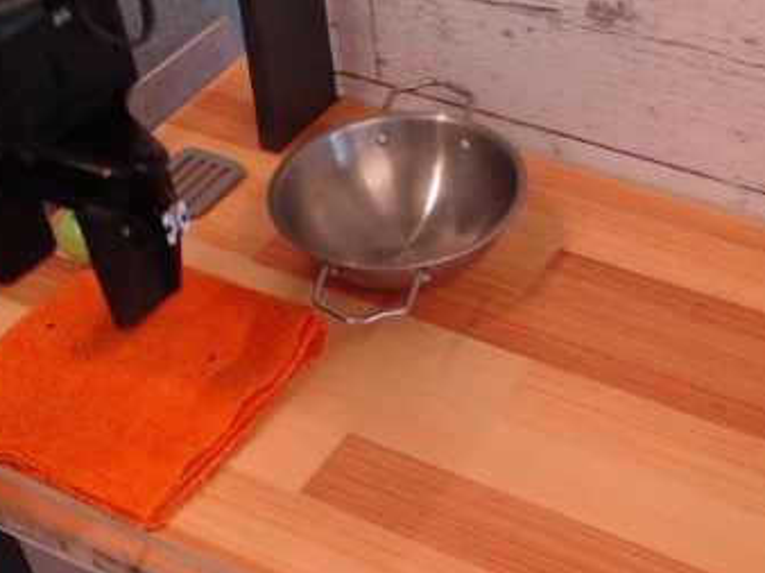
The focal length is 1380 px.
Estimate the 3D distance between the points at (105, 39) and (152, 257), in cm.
6.8
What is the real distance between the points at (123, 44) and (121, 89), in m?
0.014
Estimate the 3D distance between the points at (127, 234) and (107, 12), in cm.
6.7
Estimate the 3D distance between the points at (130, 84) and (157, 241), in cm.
5.0
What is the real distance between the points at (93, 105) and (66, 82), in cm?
1.3
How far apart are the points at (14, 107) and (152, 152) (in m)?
0.042
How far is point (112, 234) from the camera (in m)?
0.412
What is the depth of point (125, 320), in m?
0.443
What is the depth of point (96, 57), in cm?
41.7
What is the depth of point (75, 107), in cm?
41.5
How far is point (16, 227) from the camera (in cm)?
46.4
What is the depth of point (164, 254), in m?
0.446
